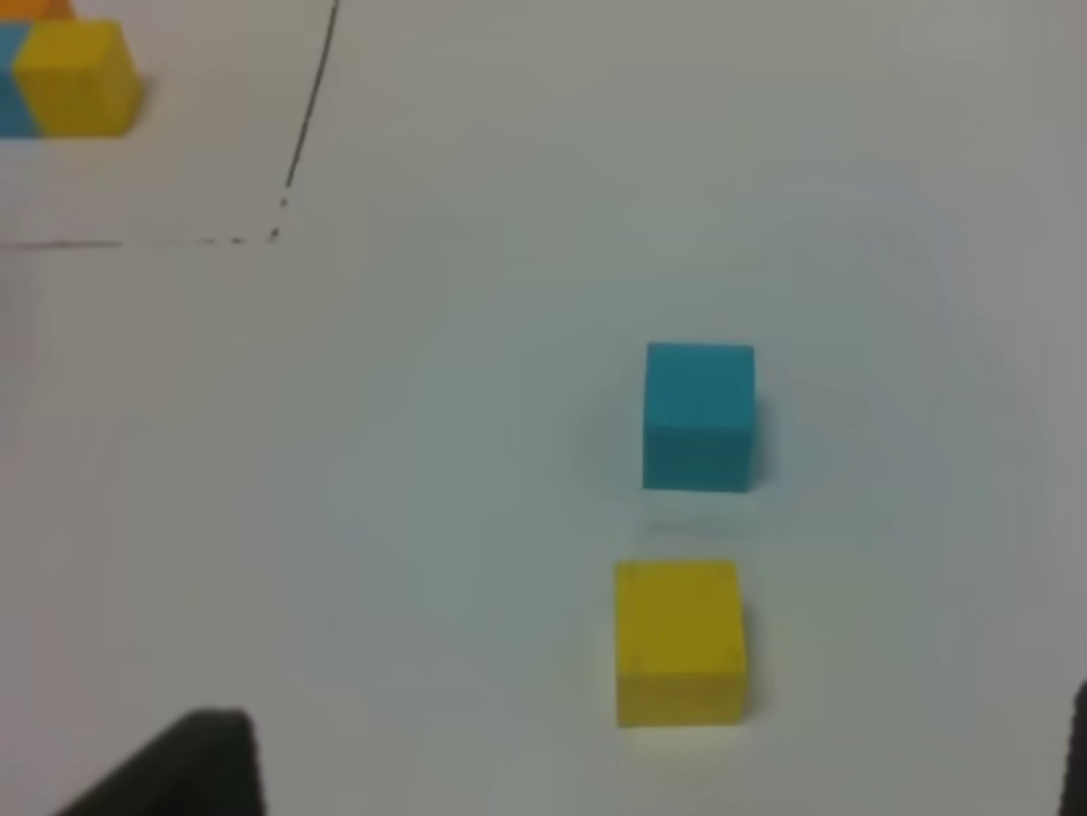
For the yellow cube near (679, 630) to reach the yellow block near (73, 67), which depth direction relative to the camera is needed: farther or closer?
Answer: Farther.
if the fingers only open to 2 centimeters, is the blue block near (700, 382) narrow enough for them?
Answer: No.
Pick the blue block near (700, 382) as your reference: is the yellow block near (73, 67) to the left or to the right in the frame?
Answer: Left.
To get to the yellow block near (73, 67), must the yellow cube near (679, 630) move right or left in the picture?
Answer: Left.
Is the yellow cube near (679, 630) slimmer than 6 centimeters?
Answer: Yes.
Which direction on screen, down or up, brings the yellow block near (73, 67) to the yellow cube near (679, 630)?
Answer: Down.
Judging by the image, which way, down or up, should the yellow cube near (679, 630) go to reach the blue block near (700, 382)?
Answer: Up.
